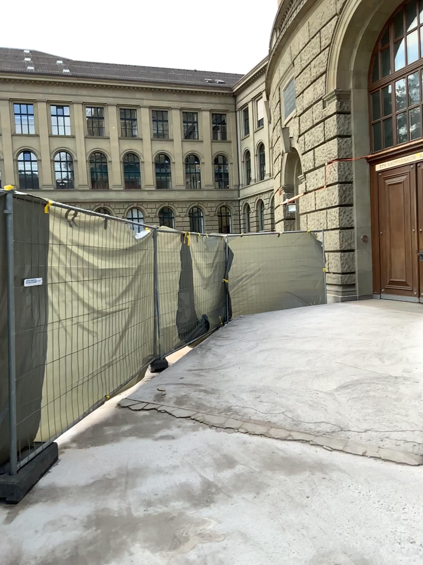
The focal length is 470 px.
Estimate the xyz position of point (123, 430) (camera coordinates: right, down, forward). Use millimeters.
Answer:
(-787, 1320, 4148)

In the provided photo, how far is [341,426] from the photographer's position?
4016mm

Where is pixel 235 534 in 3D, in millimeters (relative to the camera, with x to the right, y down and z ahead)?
(128, 1380, 2562)

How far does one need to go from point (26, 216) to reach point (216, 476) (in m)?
2.20

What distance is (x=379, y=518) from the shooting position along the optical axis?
267cm

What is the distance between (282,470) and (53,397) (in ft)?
6.00

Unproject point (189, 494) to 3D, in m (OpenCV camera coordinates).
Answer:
(-0.15, 1.37, 3.01)

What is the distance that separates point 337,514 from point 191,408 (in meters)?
2.10

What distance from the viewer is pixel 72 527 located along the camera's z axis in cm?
266

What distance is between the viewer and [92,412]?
465cm

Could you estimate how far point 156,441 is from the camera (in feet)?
12.7

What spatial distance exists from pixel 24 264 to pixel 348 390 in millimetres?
3368

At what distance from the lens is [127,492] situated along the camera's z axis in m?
3.05

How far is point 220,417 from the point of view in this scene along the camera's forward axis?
4352 mm

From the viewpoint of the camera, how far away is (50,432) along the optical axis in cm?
362

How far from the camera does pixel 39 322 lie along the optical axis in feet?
10.9
